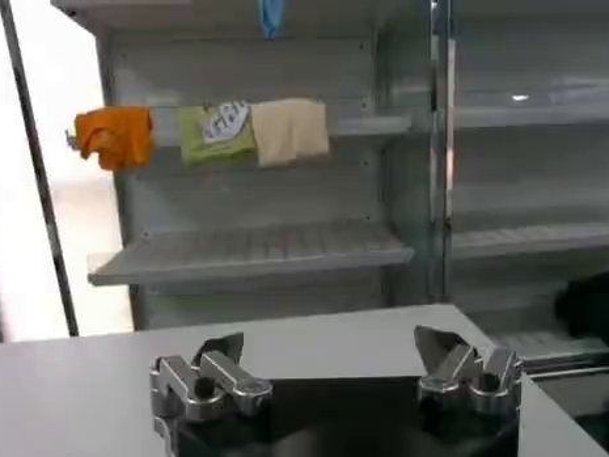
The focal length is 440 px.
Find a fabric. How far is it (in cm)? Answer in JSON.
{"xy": [114, 127], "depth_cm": 108.4}
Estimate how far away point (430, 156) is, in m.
1.084
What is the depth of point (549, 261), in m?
1.670
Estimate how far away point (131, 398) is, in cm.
49.4
